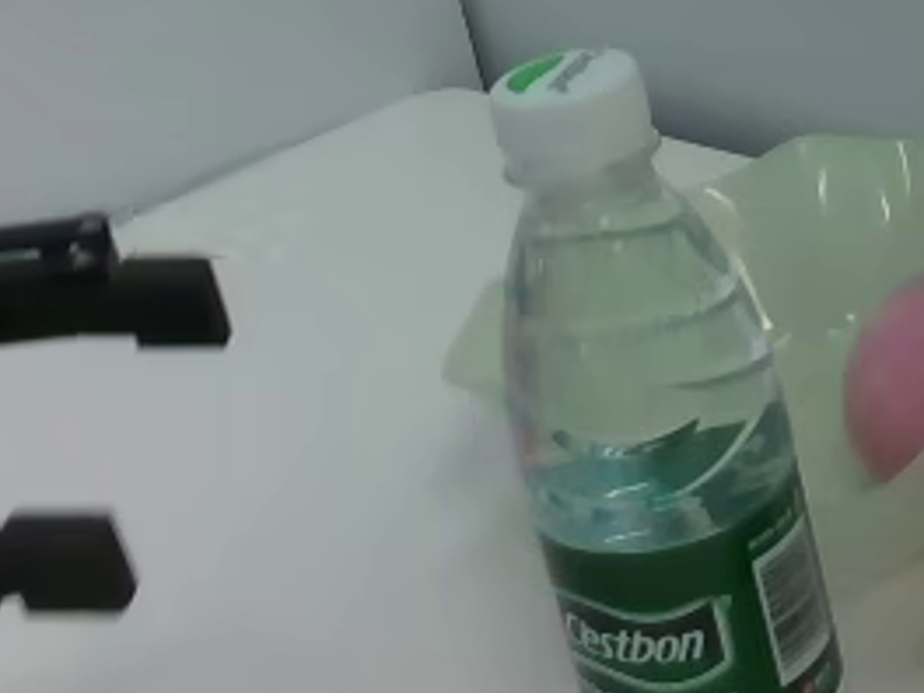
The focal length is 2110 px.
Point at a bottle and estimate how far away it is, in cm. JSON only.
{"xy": [638, 362], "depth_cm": 43.5}
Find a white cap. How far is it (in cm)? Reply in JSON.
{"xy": [575, 106], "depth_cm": 41.8}
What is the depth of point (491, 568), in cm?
60.5
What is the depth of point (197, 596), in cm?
63.1
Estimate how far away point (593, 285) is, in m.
0.436
